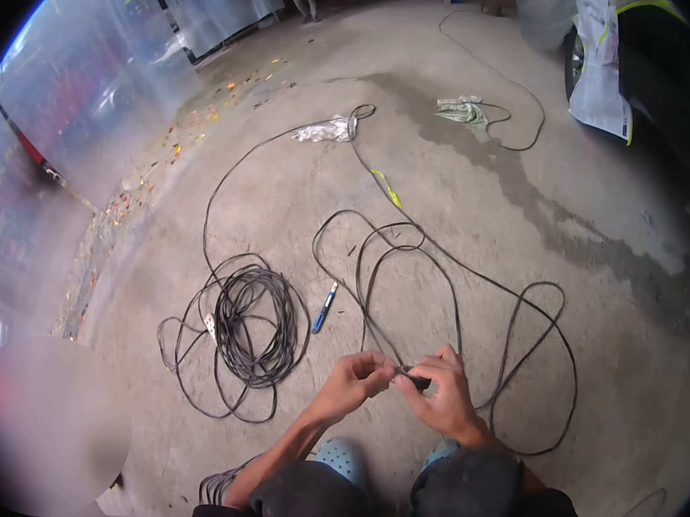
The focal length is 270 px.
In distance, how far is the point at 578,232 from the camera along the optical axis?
0.643 metres

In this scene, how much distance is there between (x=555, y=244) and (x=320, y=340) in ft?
2.565

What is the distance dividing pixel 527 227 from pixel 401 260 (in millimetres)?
439

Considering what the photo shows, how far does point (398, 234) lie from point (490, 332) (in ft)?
1.288

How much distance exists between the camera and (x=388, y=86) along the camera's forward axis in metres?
1.164

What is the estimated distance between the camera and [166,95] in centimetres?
119.6

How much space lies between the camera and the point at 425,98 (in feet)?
3.498

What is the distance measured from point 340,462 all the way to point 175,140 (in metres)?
2.666

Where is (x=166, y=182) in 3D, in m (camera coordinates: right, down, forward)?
(-1.234, -0.526, 1.484)

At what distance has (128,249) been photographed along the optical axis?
50.31 inches

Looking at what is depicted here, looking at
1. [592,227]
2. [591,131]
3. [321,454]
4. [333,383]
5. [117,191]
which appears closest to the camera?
[333,383]

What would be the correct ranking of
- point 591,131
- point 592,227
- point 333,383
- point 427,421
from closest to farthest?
point 427,421
point 333,383
point 592,227
point 591,131

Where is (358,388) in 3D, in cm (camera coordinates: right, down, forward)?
(1.6, 16.9, 31.7)

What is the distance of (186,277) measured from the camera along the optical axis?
929mm

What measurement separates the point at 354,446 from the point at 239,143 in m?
1.495

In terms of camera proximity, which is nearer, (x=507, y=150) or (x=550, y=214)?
(x=550, y=214)

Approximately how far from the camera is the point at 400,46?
1.369 m

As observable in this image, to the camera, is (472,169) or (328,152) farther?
(328,152)

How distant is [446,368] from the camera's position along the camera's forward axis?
0.315 meters

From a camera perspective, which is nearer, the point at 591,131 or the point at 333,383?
the point at 333,383

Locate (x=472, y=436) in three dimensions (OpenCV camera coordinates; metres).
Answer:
(0.164, 0.233, 0.259)

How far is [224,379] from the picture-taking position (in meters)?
0.689

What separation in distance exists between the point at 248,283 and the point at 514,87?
1604 millimetres
